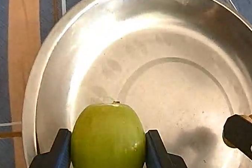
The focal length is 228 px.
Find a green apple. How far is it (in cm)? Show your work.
Pixel: (108, 149)
Endpoints: (70, 149), (145, 149)
Span in pixels = 145 - 70 = 75 px
Actual span ≈ 3.5 cm
Distance = focal length · actual span / span in pixels = 228 · 3.5 / 75 = 10.6 cm
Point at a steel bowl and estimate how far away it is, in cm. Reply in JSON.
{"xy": [46, 51], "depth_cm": 13.3}
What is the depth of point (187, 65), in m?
0.189
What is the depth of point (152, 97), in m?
0.172
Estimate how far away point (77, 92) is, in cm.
15.6
